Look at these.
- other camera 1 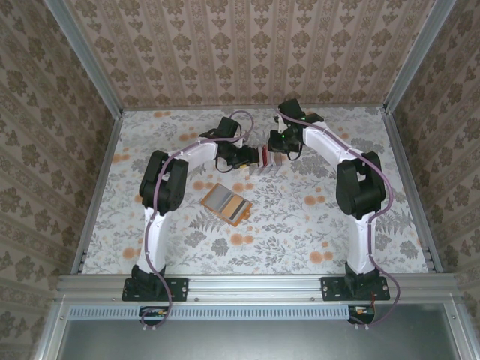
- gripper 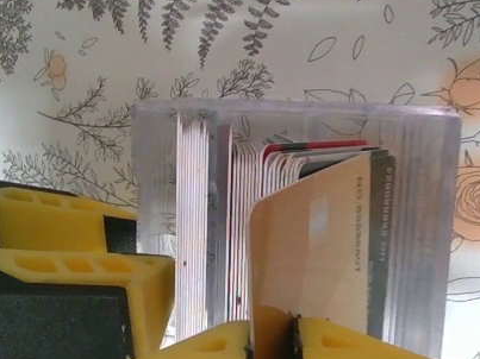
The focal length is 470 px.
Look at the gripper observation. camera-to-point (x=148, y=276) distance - 14.0 cm
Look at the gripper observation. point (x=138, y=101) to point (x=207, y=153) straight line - 8.4 cm
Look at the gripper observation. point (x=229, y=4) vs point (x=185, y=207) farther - point (x=229, y=4)
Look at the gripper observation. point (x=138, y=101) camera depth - 20.7 cm
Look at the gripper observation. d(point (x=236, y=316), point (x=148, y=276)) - 2.9 cm
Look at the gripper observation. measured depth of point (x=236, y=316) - 13.8 cm
